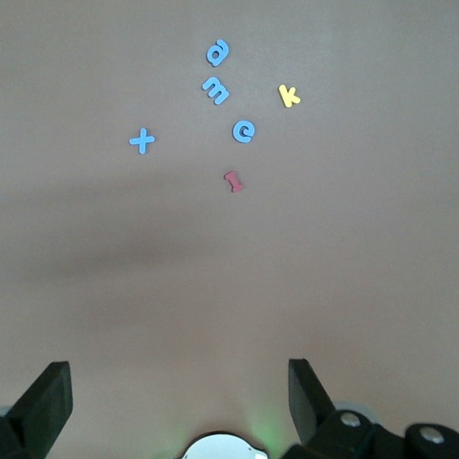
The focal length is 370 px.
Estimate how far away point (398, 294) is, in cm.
64.2
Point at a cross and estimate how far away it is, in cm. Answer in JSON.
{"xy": [143, 139], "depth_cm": 55.7}
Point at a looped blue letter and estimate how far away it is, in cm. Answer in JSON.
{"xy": [220, 48], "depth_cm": 52.4}
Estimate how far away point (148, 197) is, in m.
0.583
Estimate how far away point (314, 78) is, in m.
0.543
